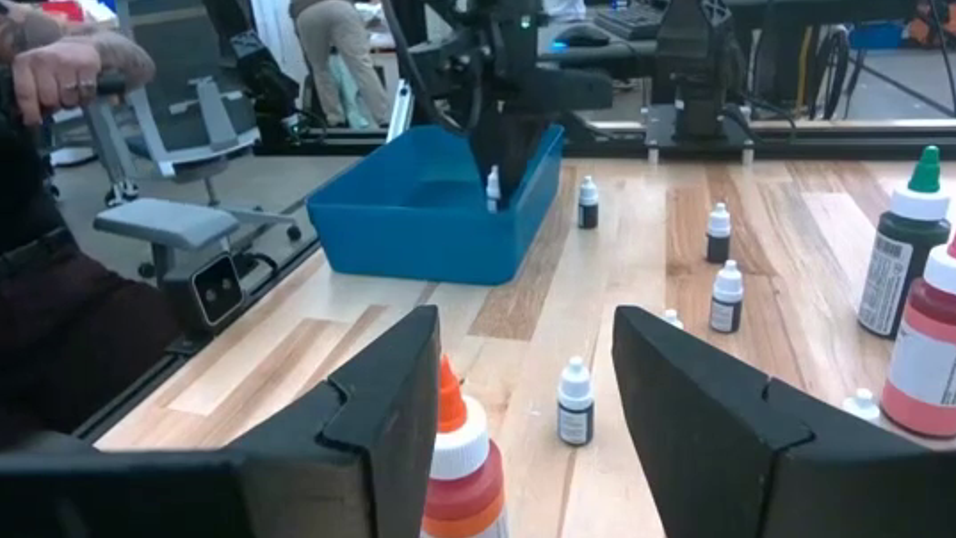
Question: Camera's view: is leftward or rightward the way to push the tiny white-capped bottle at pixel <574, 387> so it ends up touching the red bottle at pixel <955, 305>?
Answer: Rightward.

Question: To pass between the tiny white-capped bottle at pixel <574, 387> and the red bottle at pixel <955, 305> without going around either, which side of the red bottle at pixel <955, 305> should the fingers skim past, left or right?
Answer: Left.

